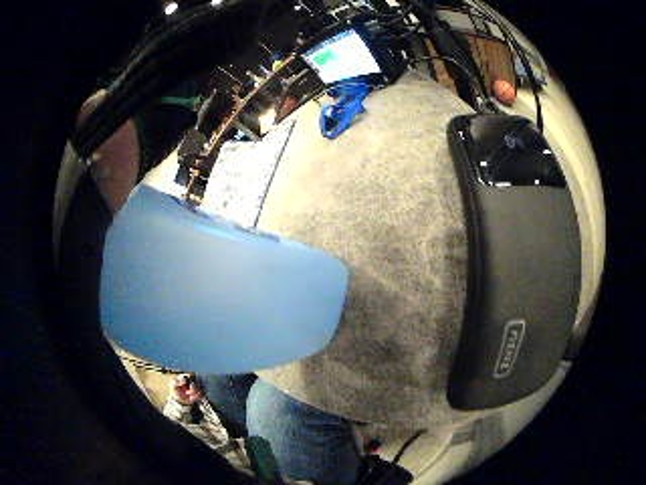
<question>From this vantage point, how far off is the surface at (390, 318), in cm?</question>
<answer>10.1 cm</answer>
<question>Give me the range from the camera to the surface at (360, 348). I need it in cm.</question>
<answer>10.6 cm</answer>
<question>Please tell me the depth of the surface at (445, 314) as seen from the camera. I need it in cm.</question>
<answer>7.9 cm</answer>
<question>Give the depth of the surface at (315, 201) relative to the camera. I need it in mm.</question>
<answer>189 mm</answer>
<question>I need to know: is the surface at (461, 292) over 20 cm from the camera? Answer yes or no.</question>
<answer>no</answer>
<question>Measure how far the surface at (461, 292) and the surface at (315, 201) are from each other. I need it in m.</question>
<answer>0.173 m</answer>
